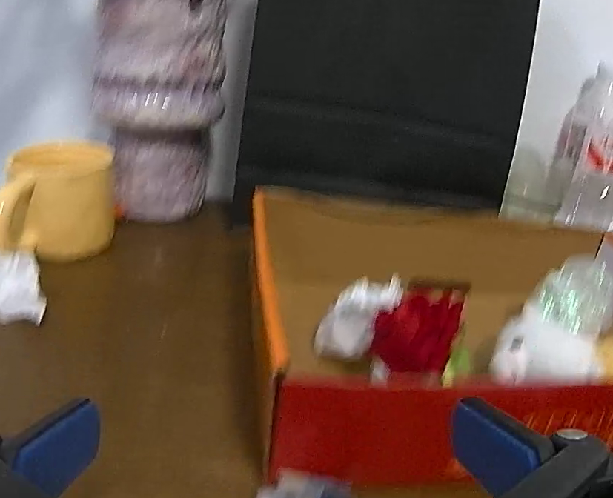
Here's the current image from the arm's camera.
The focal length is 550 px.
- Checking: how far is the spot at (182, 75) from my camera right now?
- That's 46.2 cm.
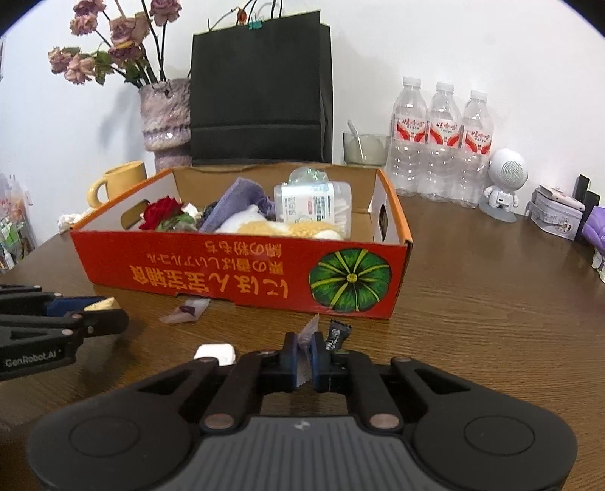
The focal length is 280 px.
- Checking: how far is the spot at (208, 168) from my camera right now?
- That's 39.3 cm.
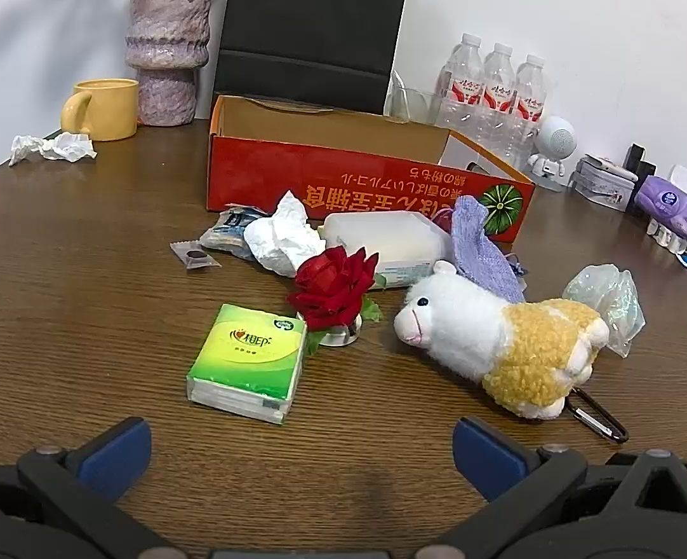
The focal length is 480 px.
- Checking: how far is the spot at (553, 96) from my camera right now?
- That's 79.0 cm.
